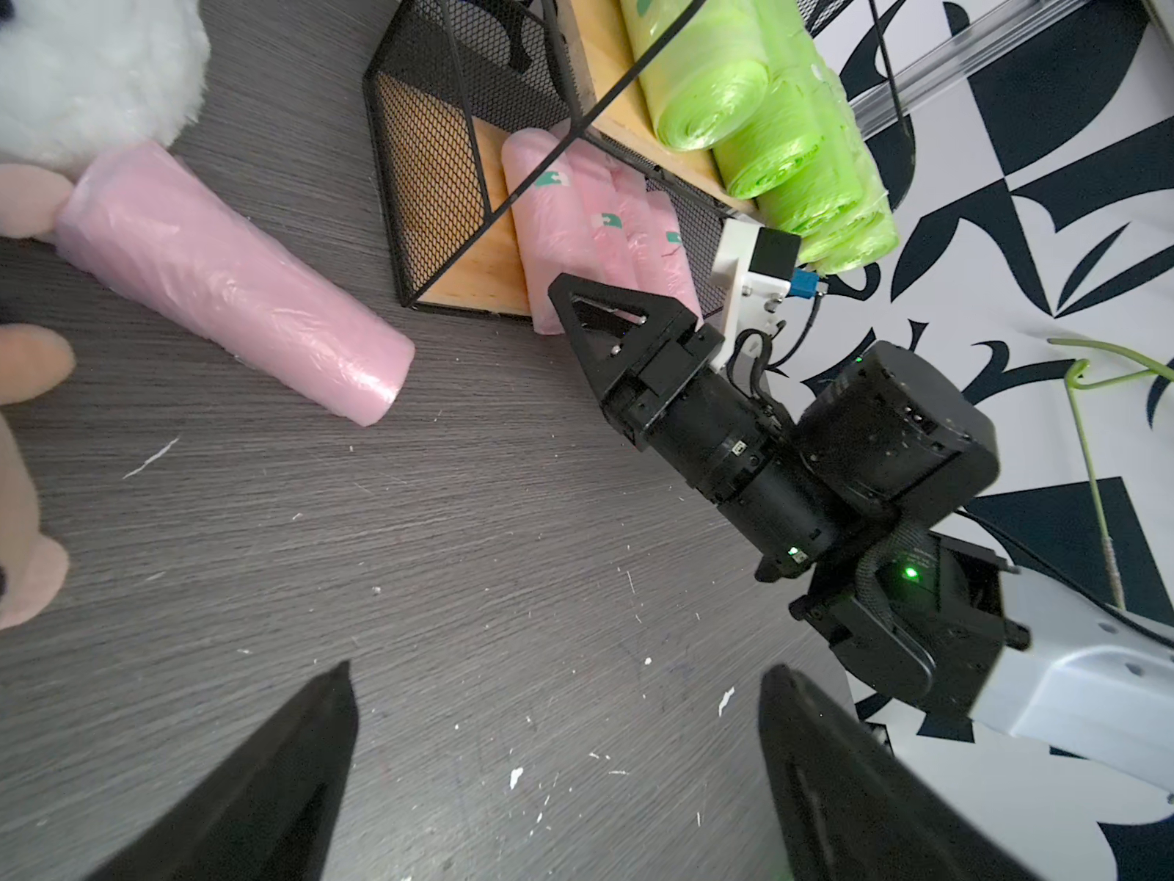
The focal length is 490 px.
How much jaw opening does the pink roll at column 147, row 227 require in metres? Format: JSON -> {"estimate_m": 0.049}
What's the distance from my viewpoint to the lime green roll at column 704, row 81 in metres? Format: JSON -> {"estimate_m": 0.206}
